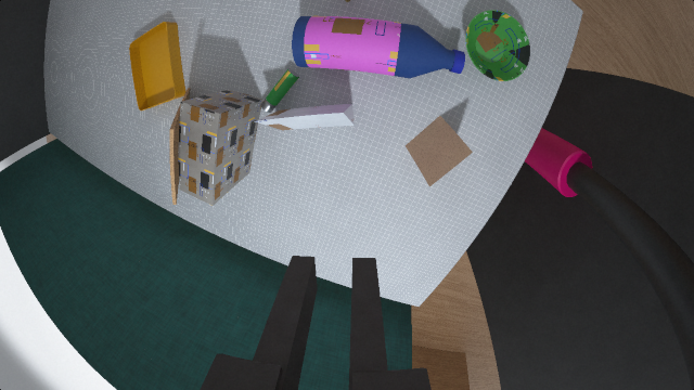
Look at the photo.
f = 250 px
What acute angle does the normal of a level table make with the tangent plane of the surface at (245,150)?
~0 degrees
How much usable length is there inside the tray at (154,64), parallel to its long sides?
~6 inches
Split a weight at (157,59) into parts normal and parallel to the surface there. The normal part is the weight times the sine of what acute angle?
~90 degrees
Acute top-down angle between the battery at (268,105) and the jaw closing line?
~46 degrees
